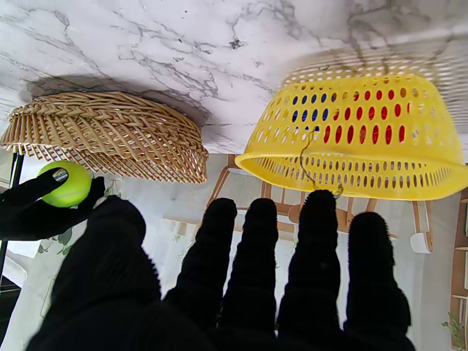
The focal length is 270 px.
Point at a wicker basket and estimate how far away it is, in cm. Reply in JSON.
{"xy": [114, 132], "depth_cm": 26.5}
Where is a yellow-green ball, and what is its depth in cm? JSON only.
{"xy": [68, 195], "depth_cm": 34.2}
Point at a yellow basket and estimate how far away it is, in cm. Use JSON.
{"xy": [374, 122], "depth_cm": 15.9}
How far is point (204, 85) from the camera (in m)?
0.244
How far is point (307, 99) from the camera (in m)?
0.186
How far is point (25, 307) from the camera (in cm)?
95.4
